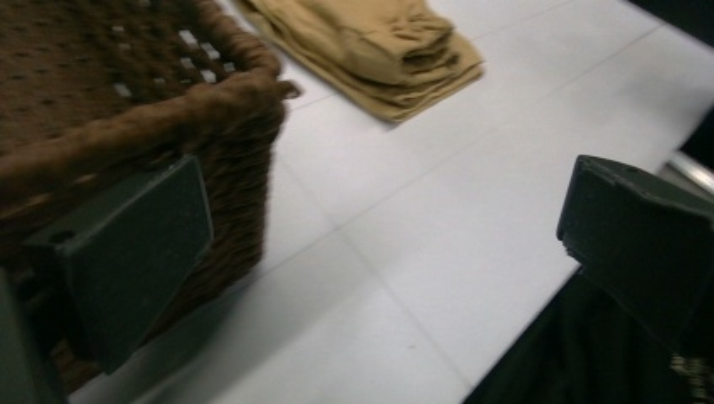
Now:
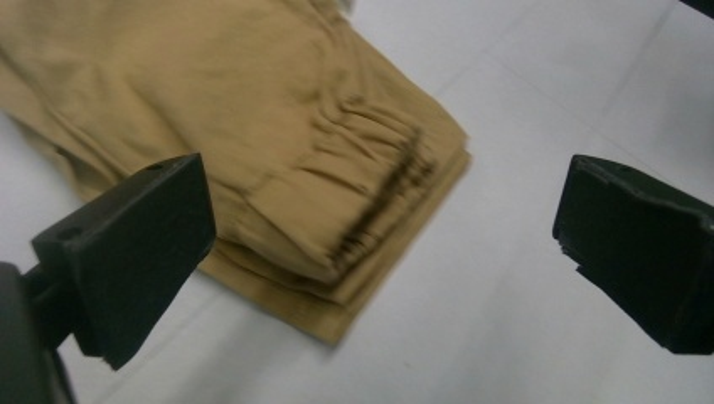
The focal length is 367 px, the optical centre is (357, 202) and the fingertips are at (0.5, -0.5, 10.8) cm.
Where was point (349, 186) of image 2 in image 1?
[412, 38]
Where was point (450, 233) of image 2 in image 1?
[464, 102]
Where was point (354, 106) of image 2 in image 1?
[418, 17]
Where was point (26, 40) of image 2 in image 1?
out of view
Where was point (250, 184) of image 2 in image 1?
[365, 31]
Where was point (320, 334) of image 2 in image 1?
[386, 115]
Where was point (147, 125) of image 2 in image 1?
[304, 13]
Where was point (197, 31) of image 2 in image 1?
out of view
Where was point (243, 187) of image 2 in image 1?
[361, 31]
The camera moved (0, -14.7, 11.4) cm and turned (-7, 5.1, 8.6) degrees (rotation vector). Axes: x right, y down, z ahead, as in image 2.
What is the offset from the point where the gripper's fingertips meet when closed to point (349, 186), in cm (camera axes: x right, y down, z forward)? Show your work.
Match in image 1: (412, 38)
Lens distortion: small
With the camera's turn undone = (412, 38) rotated by (7, -5.1, -8.6) degrees = (352, -22)
Disparity in y = -22 − 186 = -208 px
Pixels from centre = -22 − 202 = -224 px
Depth = (focal length × move down − pixels from centre × move ahead) / disparity = (367 × (-14.7) − (-224) × 11.4) / (-208) = (-5394.9 − (-2553.6)) / (-208) = -2841.3 / (-208) = 13.7 cm
Right of the camera = (x − centre x) × depth / focal length = (349 − 357) × 13.7 / 367 = -0.3 cm
Down from the camera = (y − centre y) × depth / focal length = (186 − 202) × 13.7 / 367 = -0.6 cm
From the fingertips = (right, down, depth) − fingertips = (-0.3, -0.6, 13.7) − (0.5, -0.5, 10.8) = (-0.8, -0.1, 2.9) cm
Is that point where the fingertips would close? no
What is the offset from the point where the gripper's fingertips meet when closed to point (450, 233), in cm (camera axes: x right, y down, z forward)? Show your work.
Match in image 1: (464, 102)
Lens distortion: small
With the camera's turn undone = (464, 102) rotated by (7, -5.1, -8.6) degrees = (414, 42)
Disparity in y = 42 − 233 = -191 px
Pixels from centre = 42 − 202 = -160 px
Depth = (focal length × move down − pixels from centre × move ahead) / disparity = (367 × (-14.7) − (-160) × 11.4) / (-191) = (-5394.9 − (-1824)) / (-191) = -3570.9 / (-191) = 18.7 cm
Right of the camera = (x − centre x) × depth / focal length = (450 − 357) × 18.7 / 367 = 4.7 cm
Down from the camera = (y − centre y) × depth / focal length = (233 − 202) × 18.7 / 367 = 1.6 cm
From the fingertips = (right, down, depth) − fingertips = (4.7, 1.6, 18.7) − (0.5, -0.5, 10.8) = (4.2, 2.1, 7.9) cm
Is that point where the fingertips would close? no
